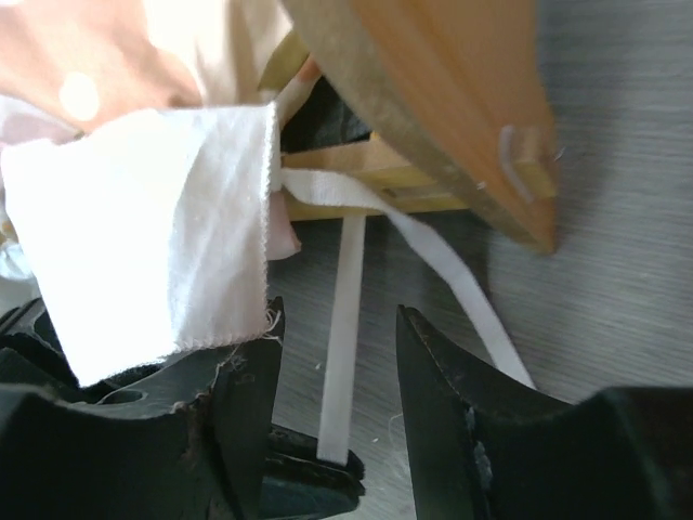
Along the camera's viewing axis, the spot at pixel 637,212 is 7.3 inches out.
Between the spot at pixel 274,430 and the spot at pixel 406,361, the one closer to the camera is the spot at pixel 406,361.
Looking at the spot at pixel 80,335 and the spot at pixel 447,379, the camera sits closer to the spot at pixel 447,379.
From the spot at pixel 447,379 to the spot at pixel 274,430 it is 3.6 inches.
The spot at pixel 167,259 is at a depth of 4.1 inches.
